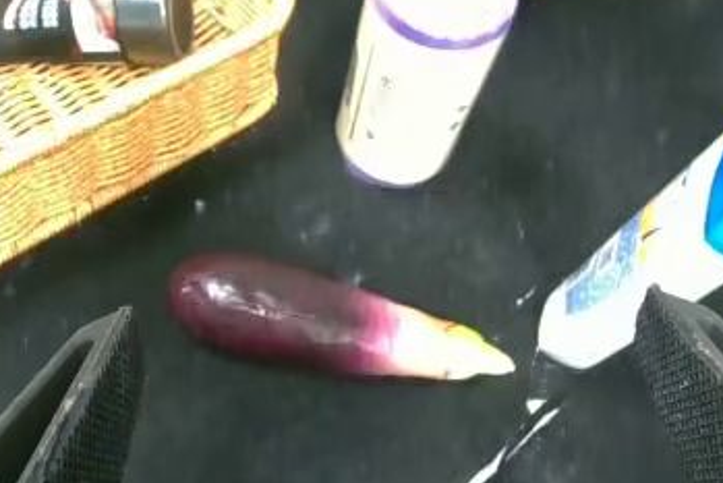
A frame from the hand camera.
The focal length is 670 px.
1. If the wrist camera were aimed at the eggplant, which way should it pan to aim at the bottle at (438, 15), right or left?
Right.
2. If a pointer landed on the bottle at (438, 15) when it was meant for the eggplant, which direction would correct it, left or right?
Left.
